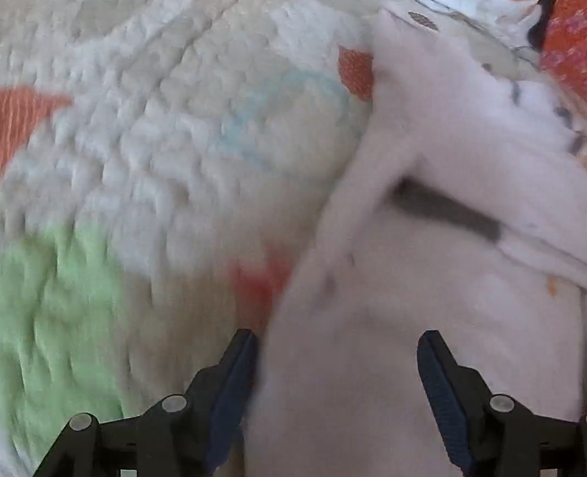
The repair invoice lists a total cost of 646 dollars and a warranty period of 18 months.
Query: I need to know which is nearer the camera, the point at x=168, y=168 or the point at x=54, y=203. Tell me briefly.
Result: I'd say the point at x=54, y=203.
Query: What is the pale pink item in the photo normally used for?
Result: Wearing as clothing
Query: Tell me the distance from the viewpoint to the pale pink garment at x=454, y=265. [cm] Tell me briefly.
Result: Depth: 16.7 cm.
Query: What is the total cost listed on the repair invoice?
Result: The total cost listed on the repair invoice is 646 dollars.
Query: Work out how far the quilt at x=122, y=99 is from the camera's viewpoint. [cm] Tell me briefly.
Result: I'd say 15.5 cm.
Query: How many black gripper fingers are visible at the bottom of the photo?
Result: Two
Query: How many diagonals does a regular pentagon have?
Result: A regular pentagon has five diagonals.
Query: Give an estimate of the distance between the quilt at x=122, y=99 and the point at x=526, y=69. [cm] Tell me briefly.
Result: Best guess: 45.3 cm.
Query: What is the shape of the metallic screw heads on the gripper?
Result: Round
